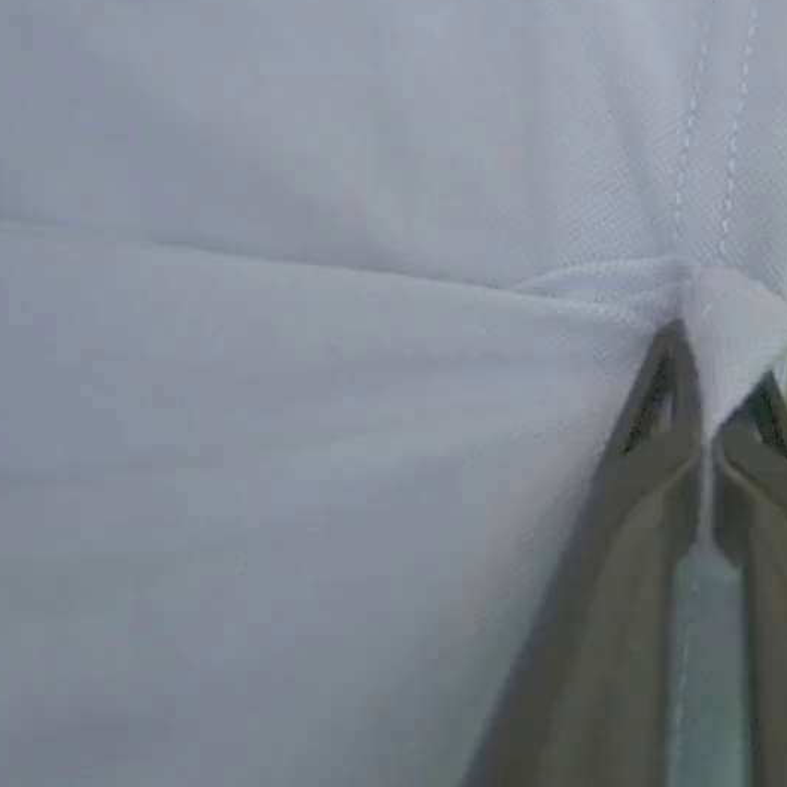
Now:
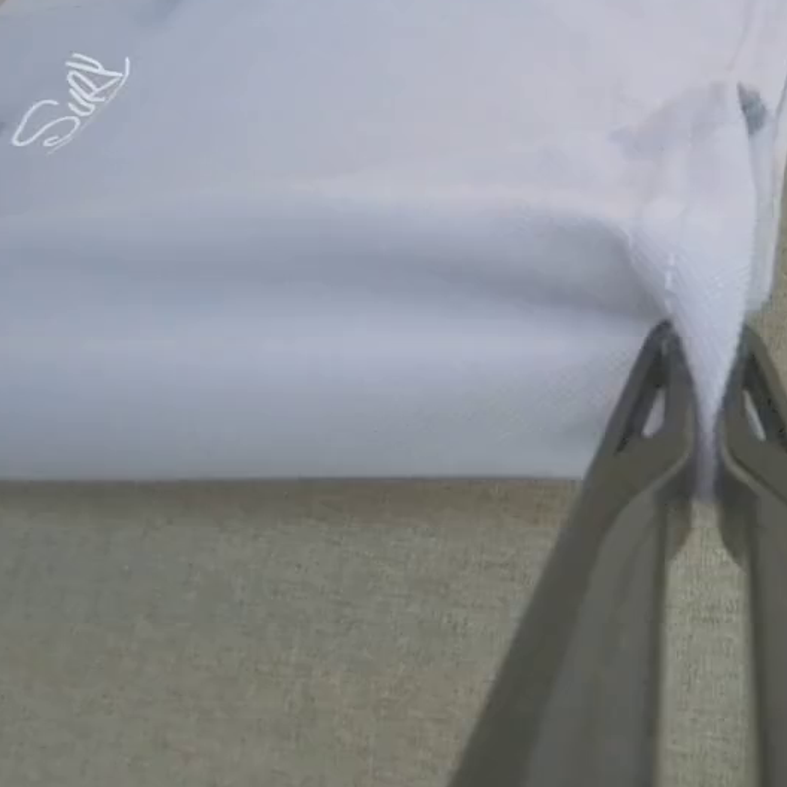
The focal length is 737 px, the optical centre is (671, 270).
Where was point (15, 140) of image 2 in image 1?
out of view
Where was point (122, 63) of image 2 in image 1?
out of view
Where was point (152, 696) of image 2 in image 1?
out of view
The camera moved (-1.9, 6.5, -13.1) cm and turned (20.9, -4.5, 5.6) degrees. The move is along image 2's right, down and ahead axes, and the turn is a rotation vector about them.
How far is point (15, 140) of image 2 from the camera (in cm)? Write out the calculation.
Same point in image 1: out of view, so can't triangulate
Depth by eye ~ 29.4 cm
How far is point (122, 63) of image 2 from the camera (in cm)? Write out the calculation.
Same point in image 1: out of view, so can't triangulate
Depth by eye ~ 30.4 cm
